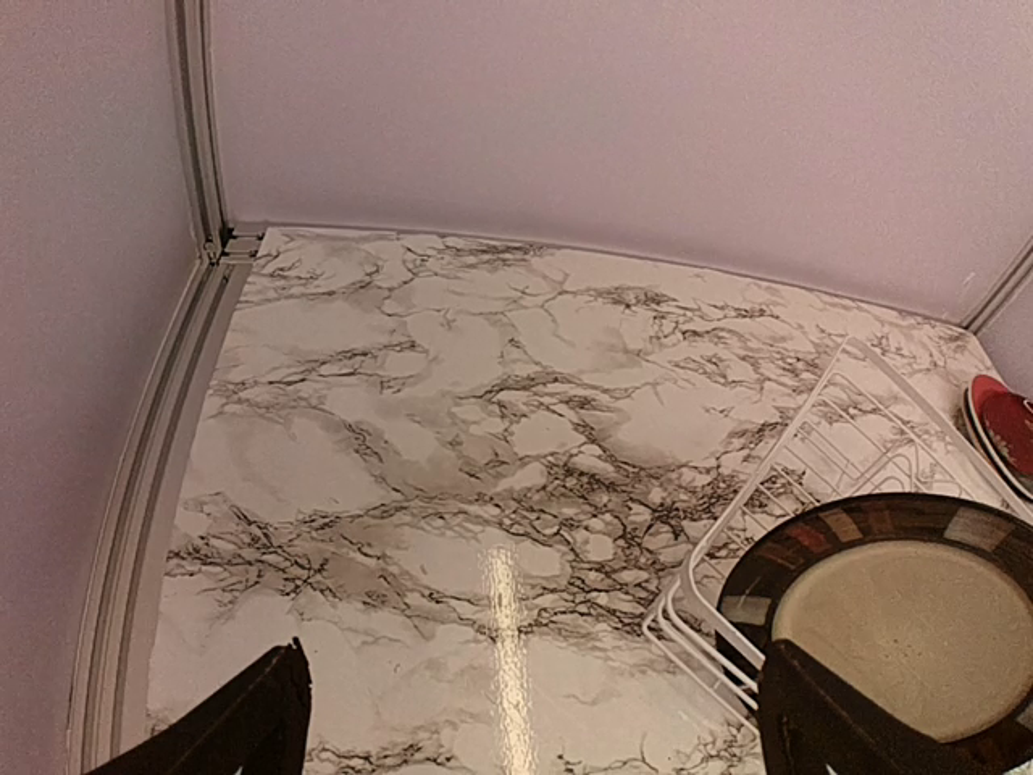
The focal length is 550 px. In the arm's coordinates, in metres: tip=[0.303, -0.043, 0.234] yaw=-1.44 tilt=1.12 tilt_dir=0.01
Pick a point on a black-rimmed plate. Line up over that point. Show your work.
Black-rimmed plate: at (904, 606)
Where the gripper would land: (445, 738)
Gap right in the picture ≈ 0.208 m
Gap up in the picture ≈ 0.033 m
Picture right, in the arm's axes = (cos(yaw), sin(yaw)) = (cos(-1.44), sin(-1.44)) = (0.130, -0.991)
Picture up, in the arm's axes = (-sin(yaw), cos(yaw)) = (0.991, 0.130)
Move = gap right * picture right + gap up * picture up = 0.208 * (0.130, -0.991) + 0.033 * (0.991, 0.130) = (0.060, -0.202) m
Goal = tip + move = (0.303, -0.043) + (0.060, -0.202) = (0.363, -0.245) m
Distance to move = sqrt(0.060^2 + (-0.202)^2) = 0.211 m
Lined up to begin with (within 0.02 m)? 0.211 >= 0.02, so no
